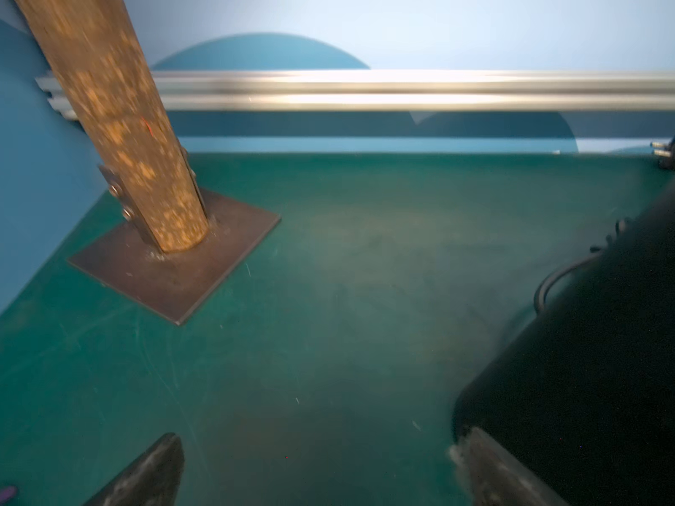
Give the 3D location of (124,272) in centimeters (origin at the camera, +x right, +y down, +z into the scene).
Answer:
(-18.0, 1.6, 23.0)

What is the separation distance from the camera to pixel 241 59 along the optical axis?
1.129ft

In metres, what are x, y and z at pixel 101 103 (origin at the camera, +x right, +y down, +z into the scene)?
(-0.141, -0.083, 0.164)

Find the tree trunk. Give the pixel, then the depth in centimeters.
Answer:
(120, 122), 17.3 centimeters

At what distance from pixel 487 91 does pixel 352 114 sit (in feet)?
0.51

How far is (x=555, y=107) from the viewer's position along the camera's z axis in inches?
13.06

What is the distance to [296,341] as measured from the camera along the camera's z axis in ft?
0.65

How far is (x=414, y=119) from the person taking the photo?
36.7cm

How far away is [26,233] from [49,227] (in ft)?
0.08

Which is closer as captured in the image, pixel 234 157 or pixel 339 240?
pixel 339 240

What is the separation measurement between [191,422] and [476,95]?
39.4cm

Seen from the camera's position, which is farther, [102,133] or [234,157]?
[234,157]

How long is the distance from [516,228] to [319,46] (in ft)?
0.95

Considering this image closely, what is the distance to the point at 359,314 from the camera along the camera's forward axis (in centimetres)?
21.4

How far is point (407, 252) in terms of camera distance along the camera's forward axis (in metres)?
0.26

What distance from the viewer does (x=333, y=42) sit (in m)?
0.34

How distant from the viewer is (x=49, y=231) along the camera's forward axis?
28.5cm

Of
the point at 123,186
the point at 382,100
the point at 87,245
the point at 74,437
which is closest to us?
the point at 74,437
